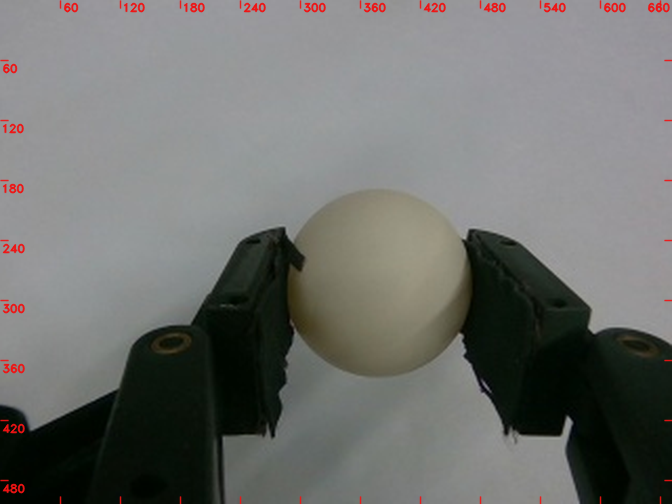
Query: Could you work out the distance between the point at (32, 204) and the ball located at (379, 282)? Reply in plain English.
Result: The segment joining the point at (32, 204) and the ball located at (379, 282) has a length of 17.5 centimeters.
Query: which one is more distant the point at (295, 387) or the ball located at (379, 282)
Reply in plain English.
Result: Comparing how far the point at (295, 387) and the ball located at (379, 282) are from the camera, the farther is the point at (295, 387).
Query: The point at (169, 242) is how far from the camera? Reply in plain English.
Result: Measured from the camera, the point at (169, 242) is 18.4 centimeters away.
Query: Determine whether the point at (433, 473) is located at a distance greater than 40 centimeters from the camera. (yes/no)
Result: no
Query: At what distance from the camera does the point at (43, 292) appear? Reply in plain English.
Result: The point at (43, 292) lies at roughly 17.3 centimeters from the camera.
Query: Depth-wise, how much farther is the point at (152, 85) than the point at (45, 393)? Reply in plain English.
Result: The depth of the point at (152, 85) exceeds that of the point at (45, 393) by 5.5 centimeters.
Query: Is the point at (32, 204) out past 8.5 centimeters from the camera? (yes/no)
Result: yes
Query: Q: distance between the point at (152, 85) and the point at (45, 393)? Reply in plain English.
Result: The distance from the point at (152, 85) to the point at (45, 393) is 14.1 centimeters.
